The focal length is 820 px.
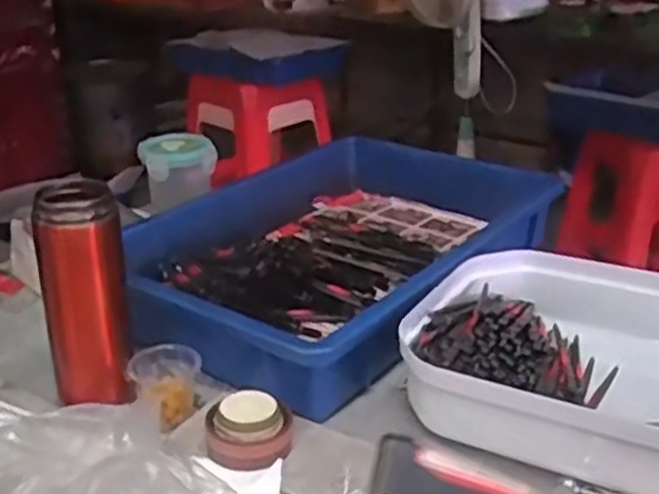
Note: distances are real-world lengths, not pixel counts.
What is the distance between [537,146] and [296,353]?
2.315 metres

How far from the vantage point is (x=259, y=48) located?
261.3 cm

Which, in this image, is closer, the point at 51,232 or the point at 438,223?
the point at 51,232

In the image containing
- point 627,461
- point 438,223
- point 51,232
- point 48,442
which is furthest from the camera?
point 438,223

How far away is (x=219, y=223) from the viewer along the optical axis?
34.82 inches

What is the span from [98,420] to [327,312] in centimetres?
30.7

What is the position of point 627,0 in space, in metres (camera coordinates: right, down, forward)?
(0.929, -0.767, 2.559)

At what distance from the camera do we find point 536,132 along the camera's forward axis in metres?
2.598

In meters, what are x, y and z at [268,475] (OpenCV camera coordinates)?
(-0.041, 0.152, 0.548)

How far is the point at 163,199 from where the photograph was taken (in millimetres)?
944

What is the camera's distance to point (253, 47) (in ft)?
8.503

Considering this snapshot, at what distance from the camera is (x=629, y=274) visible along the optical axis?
669mm

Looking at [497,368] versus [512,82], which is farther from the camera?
[512,82]

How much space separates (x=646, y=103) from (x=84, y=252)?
1.510m

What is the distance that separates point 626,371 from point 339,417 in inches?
8.86

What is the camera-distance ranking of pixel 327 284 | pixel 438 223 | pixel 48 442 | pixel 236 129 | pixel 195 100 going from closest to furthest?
1. pixel 48 442
2. pixel 327 284
3. pixel 438 223
4. pixel 236 129
5. pixel 195 100

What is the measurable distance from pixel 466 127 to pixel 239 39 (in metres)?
0.769

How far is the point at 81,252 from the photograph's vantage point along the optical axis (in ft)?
1.879

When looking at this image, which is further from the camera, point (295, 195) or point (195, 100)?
point (195, 100)

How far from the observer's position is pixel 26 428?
451mm

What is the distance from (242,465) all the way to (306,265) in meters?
0.262

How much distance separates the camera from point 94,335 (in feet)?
1.986

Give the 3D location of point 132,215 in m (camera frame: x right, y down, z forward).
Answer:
(-0.202, -0.032, 0.848)
